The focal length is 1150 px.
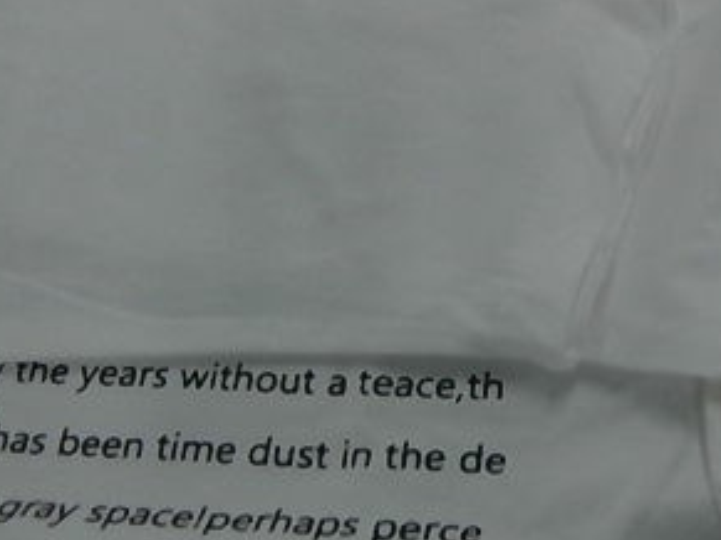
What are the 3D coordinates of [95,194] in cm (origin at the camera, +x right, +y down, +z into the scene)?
(-8.6, -2.5, 39.3)

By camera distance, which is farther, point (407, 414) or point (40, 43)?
point (40, 43)

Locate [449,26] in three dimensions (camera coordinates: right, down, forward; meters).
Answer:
(0.030, -0.082, 0.384)

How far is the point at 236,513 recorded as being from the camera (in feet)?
1.12

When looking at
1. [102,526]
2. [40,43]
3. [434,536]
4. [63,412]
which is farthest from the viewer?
[40,43]

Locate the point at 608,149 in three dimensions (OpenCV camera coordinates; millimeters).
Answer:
(77, -38, 351)

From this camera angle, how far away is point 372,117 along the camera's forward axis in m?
0.38

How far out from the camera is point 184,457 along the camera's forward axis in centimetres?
35.5

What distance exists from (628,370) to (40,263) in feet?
0.63

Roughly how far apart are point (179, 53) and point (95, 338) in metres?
0.10

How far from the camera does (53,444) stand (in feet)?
1.20

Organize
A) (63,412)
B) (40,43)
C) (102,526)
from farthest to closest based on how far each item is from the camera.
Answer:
(40,43)
(63,412)
(102,526)

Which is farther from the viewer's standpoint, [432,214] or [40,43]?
[40,43]

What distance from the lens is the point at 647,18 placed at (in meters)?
0.36

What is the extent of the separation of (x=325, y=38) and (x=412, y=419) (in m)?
0.14

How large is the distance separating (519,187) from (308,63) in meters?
0.09

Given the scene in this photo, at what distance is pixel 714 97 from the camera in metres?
0.34

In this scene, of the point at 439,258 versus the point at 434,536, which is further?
the point at 439,258

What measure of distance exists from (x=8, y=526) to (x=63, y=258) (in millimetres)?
86

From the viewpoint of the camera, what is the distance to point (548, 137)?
35.9 centimetres

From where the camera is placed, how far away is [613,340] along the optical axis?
1.063 feet

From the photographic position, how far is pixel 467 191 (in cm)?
36.0

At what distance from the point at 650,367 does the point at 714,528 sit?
0.05 meters
